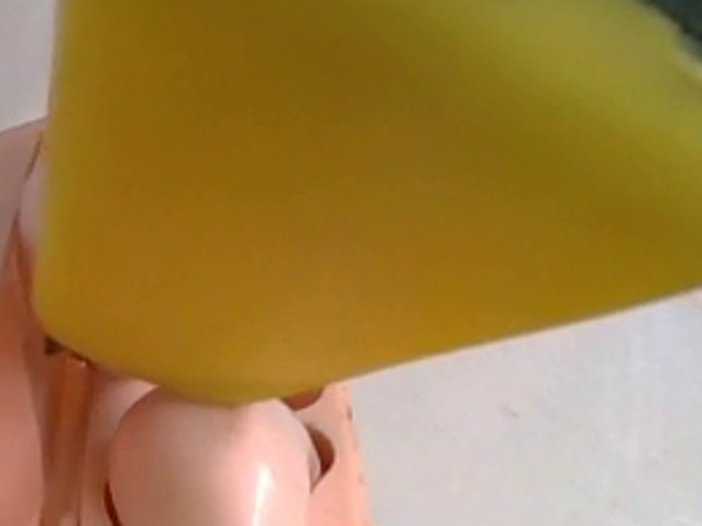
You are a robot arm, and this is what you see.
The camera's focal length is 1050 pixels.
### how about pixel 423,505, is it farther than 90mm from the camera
Yes.

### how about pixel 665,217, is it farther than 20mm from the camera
Yes.

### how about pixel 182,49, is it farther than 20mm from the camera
Yes.

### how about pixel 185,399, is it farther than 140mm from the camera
No.

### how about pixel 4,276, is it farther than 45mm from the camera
Yes.

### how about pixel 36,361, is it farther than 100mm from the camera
No.

